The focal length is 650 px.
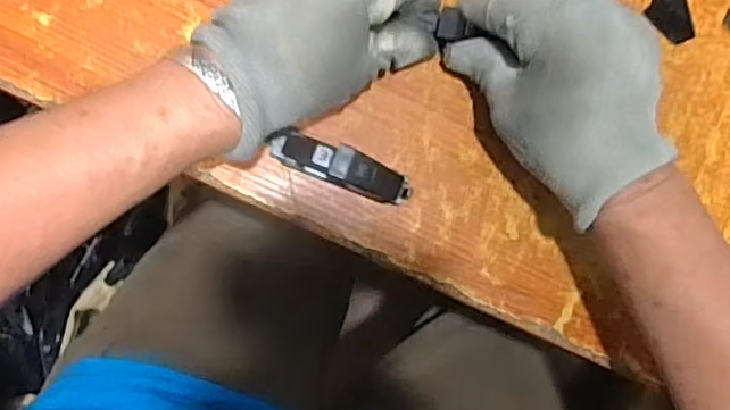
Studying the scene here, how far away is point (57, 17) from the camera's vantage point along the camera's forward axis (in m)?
0.339

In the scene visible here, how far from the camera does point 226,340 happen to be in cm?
44.5

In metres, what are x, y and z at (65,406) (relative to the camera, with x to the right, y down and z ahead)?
(-0.192, 0.128, 0.416)

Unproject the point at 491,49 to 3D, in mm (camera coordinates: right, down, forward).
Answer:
(66, -82, 339)

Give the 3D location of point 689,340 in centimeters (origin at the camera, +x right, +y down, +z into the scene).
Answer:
(14.0, 5.8, 29.0)

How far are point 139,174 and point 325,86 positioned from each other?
0.094 meters

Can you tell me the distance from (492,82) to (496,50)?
0.060ft

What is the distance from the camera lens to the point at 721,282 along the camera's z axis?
293 mm

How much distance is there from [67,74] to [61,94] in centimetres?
1.2

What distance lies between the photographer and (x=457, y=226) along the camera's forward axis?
36.4 cm

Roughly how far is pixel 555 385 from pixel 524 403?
0.032 meters

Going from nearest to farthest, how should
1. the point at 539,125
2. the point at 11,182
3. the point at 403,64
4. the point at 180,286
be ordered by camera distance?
the point at 11,182 → the point at 539,125 → the point at 403,64 → the point at 180,286

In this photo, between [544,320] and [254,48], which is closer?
[254,48]

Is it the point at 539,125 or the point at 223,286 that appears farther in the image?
the point at 223,286

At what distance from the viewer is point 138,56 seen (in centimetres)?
34.4

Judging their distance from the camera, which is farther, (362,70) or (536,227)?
(536,227)

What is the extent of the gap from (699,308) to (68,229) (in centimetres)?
27.5

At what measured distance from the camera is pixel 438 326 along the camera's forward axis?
0.522 meters

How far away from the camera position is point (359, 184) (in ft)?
1.128

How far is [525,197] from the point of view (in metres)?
0.372

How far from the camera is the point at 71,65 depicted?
1.111 feet

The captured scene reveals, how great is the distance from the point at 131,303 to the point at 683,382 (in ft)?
1.124

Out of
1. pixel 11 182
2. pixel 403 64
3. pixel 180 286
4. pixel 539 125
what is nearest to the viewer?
pixel 11 182
